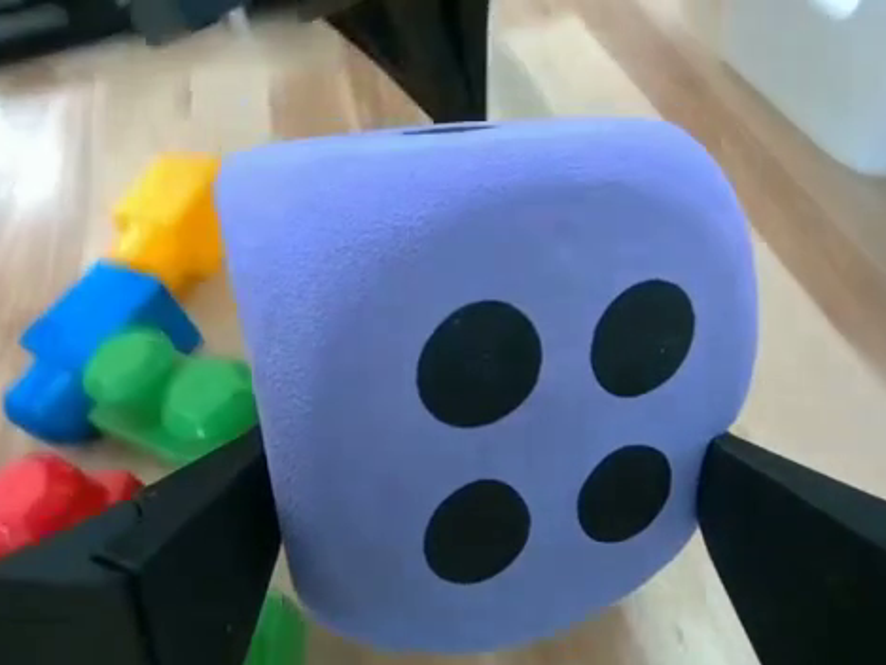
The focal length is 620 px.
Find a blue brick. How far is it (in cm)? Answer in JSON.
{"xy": [120, 300], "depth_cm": 19.8}
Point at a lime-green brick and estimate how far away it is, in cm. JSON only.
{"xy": [175, 406], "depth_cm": 16.2}
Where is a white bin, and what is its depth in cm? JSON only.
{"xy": [873, 67], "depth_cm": 20.5}
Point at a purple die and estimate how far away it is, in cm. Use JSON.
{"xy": [495, 271], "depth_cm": 7.6}
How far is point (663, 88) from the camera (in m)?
0.287
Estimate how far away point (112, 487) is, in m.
0.170
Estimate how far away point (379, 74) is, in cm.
32.7
